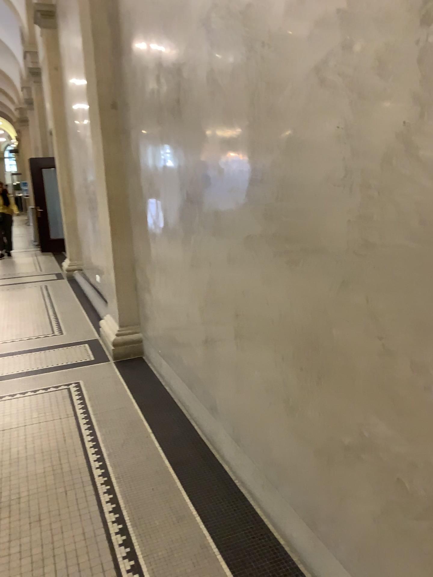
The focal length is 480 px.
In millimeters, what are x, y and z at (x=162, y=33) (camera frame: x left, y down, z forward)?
(310, -1428, 2711)

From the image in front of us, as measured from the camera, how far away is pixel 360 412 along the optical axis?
4.74 feet

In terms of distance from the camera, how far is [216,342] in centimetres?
251

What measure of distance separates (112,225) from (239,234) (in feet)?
7.78

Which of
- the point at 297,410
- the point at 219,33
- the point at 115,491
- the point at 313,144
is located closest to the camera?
the point at 313,144

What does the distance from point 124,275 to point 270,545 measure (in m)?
2.70

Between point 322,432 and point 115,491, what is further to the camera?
point 115,491

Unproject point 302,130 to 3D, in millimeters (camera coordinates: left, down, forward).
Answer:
(-274, -505, 1555)

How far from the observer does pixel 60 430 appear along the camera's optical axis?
3068mm

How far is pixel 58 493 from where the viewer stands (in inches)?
96.1

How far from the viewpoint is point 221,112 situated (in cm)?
212

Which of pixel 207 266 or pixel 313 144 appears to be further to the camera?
pixel 207 266

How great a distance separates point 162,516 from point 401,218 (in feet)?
5.83

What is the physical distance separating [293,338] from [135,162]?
2485 millimetres

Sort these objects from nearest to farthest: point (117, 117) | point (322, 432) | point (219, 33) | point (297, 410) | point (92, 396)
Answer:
point (322, 432), point (297, 410), point (219, 33), point (92, 396), point (117, 117)

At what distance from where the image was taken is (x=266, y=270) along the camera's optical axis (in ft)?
6.25

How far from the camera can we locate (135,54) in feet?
10.8

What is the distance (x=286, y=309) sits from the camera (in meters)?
1.79

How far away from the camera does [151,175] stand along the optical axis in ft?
10.7

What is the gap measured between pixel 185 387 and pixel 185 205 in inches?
48.8

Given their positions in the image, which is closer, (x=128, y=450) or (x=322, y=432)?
(x=322, y=432)

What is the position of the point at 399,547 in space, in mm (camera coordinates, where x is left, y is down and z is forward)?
(-512, 735, 1353)

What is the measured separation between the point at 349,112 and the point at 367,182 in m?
0.21
